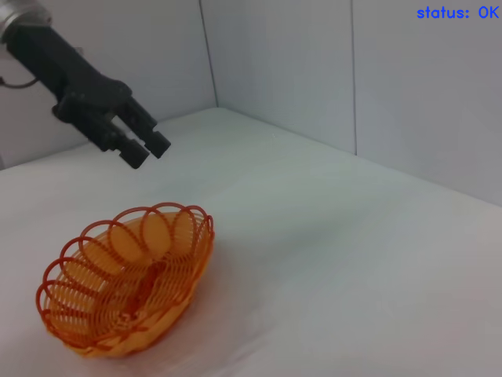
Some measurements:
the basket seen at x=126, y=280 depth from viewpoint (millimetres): 414
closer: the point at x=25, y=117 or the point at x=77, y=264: point at x=77, y=264
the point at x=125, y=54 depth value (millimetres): 809
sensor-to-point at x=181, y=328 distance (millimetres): 371
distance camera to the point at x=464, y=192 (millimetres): 501
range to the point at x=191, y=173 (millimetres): 648
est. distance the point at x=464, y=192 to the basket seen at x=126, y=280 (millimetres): 350
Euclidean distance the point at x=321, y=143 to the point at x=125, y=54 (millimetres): 376
